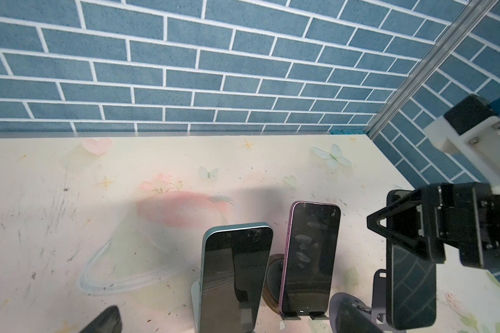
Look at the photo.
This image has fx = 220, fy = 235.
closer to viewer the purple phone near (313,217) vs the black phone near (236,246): the black phone
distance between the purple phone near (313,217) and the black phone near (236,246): 13.2 cm
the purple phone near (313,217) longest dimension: 14.5 cm
